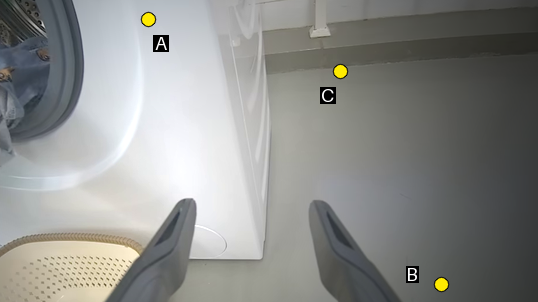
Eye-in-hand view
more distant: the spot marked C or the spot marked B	The spot marked C
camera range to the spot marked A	220 mm
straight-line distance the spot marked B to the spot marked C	698 mm
